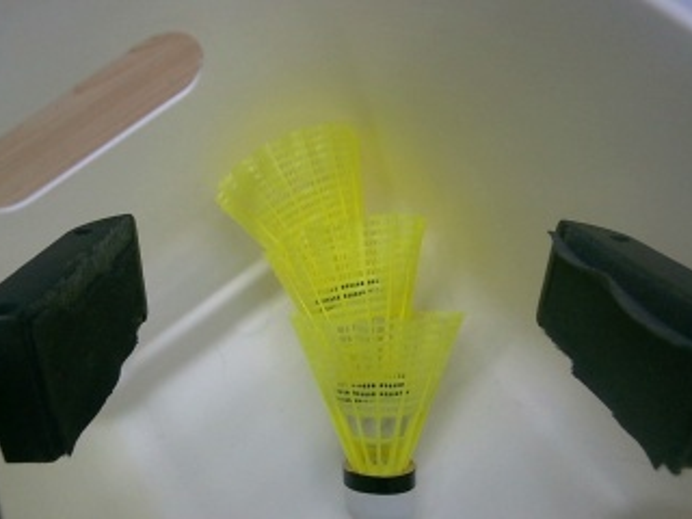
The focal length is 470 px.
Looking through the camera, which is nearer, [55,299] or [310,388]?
[55,299]

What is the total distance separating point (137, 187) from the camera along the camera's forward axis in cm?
16.6

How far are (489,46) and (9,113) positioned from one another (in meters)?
0.125

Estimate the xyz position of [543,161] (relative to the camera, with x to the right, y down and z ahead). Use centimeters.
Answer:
(4.9, -2.5, 12.1)

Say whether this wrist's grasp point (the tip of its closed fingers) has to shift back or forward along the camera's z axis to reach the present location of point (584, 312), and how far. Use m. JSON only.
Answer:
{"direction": "back", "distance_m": 0.026}

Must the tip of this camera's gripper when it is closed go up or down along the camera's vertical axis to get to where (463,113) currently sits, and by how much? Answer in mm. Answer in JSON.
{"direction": "up", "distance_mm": 43}

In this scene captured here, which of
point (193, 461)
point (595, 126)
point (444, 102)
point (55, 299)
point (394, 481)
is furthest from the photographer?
point (193, 461)

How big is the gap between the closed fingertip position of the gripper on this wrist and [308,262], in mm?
68

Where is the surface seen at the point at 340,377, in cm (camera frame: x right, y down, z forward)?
(-0.2, 4.2, 17.0)

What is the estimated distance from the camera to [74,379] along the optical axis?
70 millimetres

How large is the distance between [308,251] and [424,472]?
0.326ft

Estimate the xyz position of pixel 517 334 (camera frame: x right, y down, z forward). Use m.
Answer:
(0.069, 0.030, 0.195)

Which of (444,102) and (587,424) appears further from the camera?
(587,424)

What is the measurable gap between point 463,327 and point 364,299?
57 mm

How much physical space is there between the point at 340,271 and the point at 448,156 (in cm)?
5.6

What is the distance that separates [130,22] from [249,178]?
0.232 feet

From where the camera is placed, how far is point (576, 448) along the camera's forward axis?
0.622ft

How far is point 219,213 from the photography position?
19.8 centimetres

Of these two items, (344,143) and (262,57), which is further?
(344,143)

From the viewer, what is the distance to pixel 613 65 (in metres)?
0.090

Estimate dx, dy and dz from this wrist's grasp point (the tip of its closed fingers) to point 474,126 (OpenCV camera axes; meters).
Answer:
(0.035, -0.039, 0.023)

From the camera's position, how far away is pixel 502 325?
20.0 centimetres

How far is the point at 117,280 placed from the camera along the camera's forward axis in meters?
0.084

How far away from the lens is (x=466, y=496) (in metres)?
0.185

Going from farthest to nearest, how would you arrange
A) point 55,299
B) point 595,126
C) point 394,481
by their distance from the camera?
point 394,481 → point 595,126 → point 55,299

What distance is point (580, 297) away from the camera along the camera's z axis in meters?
0.087

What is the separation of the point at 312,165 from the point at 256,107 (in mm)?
30
